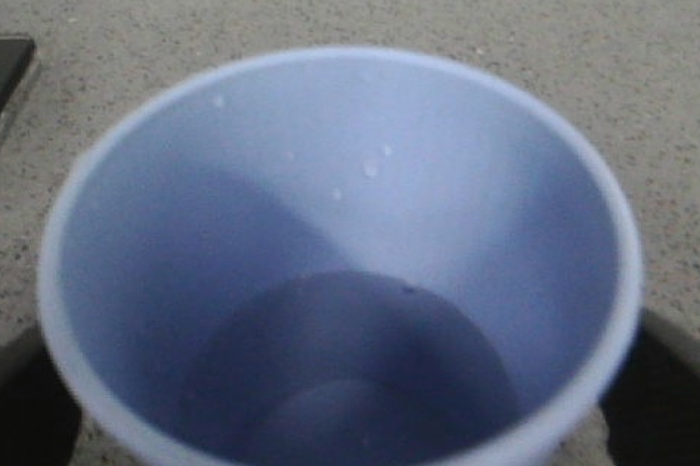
Say how far the tool tip is from the pale blue ribbed cup at <392, 406>. Tell me briefly.
The distance from the fingertips to the pale blue ribbed cup at <392, 406> is 0.06 metres.

